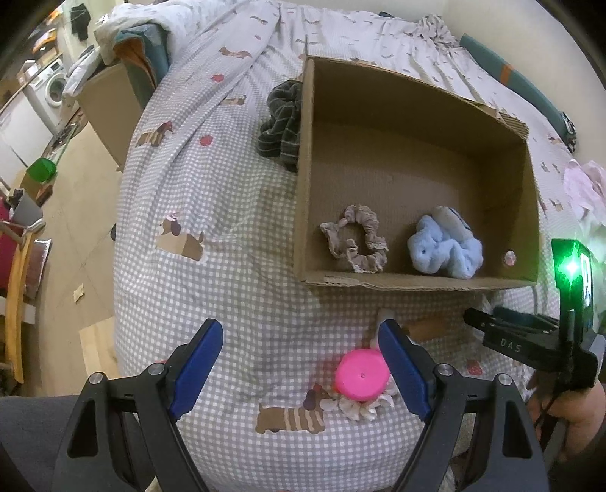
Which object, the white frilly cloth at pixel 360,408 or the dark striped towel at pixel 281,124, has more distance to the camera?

dark striped towel

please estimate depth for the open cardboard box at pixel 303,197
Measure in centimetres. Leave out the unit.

14.5

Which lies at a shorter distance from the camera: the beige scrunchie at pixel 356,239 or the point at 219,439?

point at 219,439

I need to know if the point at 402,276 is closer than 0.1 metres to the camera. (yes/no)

no

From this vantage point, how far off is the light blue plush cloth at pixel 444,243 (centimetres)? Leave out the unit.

20.8

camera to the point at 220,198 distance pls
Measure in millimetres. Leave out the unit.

258

